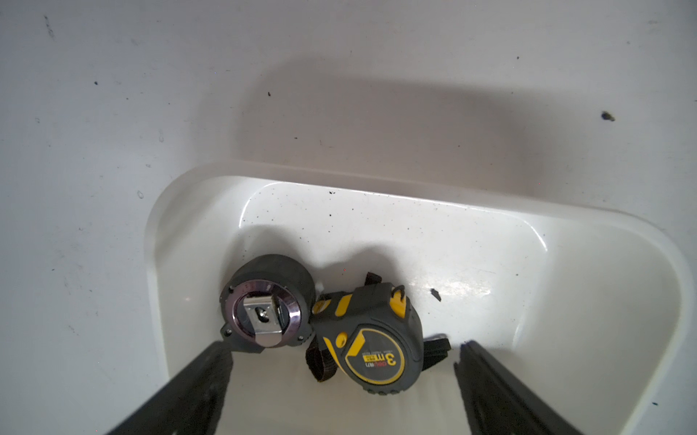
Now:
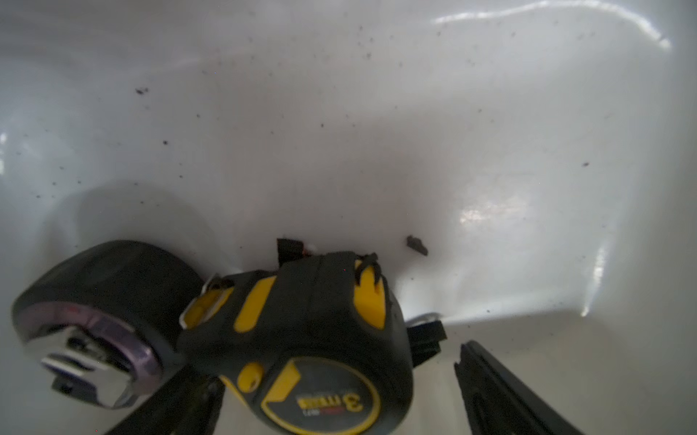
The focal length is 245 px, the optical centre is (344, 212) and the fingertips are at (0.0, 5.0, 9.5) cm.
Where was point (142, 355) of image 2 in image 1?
[294, 318]
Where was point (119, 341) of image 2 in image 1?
[288, 305]
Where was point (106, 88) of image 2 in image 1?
[315, 187]
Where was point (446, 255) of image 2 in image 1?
[449, 304]
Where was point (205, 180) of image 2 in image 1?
[340, 236]
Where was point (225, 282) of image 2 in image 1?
[327, 296]
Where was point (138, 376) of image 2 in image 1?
[284, 330]
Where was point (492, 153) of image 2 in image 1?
[478, 260]
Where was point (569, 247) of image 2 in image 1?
[507, 313]
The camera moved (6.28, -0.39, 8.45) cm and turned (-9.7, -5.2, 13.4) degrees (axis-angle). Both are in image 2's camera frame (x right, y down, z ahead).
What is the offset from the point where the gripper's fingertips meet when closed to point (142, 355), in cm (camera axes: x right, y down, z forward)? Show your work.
Same point in image 1: (294, 318)
Lens distortion: small
Corrected for the turn = (294, 318) rotated by (9.7, 5.2, -13.4) degrees = (338, 277)
Parallax in x = 338 - 142 = 196 px
Pixels from centre = 338 - 344 = -6 px
Depth = (focal length * move right - pixels from centre * move ahead) / parallax = (245 * 6.28 - (-6) * 8.45) / 196 = (1538.6 - (-50.7)) / 196 = 1589.3 / 196 = 8.1 cm
Right of the camera ~ -6.7 cm
Down from the camera ~ 4.5 cm
Offset = (right, down, depth) - fingertips = (-6.7, 4.5, 8.1) - (0.0, 5.0, 9.5) = (-6.7, -0.5, -1.4) cm
Would the fingertips close on that exact spot? no
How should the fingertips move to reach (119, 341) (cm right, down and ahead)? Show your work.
Same point in image 1: (288, 305)
Lens distortion: small
Corrected for the turn = (288, 305) rotated by (9.7, 5.2, -13.4) degrees = (330, 267)
Parallax in x = 330 - 119 = 211 px
Pixels from centre = 330 - 344 = -14 px
Depth = (focal length * move right - pixels from centre * move ahead) / parallax = (245 * 6.28 - (-14) * 8.45) / 211 = (1538.6 - (-118.3)) / 211 = 1656.9 / 211 = 7.9 cm
Right of the camera ~ -7.3 cm
Down from the camera ~ 3.9 cm
Offset = (right, down, depth) - fingertips = (-7.3, 3.9, 7.9) - (0.0, 5.0, 9.5) = (-7.3, -1.1, -1.6) cm
Would the fingertips close on that exact spot? no
